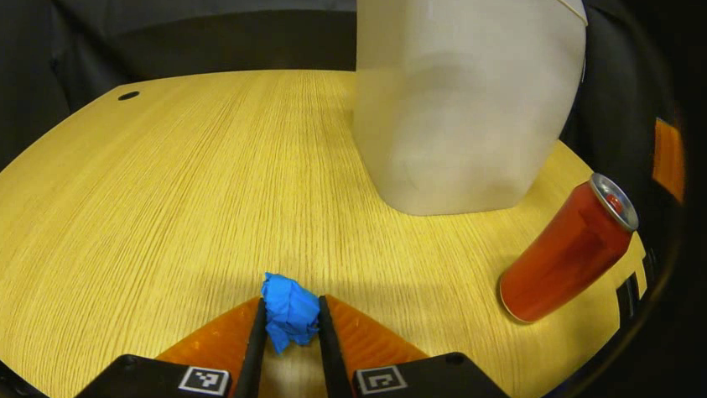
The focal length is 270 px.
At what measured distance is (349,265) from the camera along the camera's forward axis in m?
0.182

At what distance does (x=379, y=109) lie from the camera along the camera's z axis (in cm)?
21.0

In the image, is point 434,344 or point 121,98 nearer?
point 434,344

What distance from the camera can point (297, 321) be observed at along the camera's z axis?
4.79 inches

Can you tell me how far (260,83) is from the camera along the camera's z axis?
45.5cm

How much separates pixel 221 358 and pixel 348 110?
380 mm

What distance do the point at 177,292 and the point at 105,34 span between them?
2.573ft

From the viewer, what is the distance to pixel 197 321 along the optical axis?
128 mm

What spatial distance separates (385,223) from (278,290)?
4.41 inches

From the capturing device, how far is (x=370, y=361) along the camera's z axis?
0.267 feet

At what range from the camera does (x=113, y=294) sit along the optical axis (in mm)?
119

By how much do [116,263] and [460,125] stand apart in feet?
0.913

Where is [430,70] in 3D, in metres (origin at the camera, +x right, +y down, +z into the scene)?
(0.051, -0.086, 0.141)

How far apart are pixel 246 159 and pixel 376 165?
13.3 cm

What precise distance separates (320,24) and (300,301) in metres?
0.615

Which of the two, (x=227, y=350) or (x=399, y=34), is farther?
(x=399, y=34)

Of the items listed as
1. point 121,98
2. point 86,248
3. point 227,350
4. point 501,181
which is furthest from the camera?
point 121,98

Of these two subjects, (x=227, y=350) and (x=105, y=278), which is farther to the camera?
(x=105, y=278)

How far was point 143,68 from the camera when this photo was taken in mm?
446

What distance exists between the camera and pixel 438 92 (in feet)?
0.498

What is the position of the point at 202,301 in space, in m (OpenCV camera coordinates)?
(-0.093, 0.076, 0.140)

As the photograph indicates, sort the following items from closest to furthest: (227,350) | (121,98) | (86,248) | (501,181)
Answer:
1. (227,350)
2. (86,248)
3. (501,181)
4. (121,98)

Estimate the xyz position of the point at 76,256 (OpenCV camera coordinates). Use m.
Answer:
(-0.223, 0.058, 0.126)
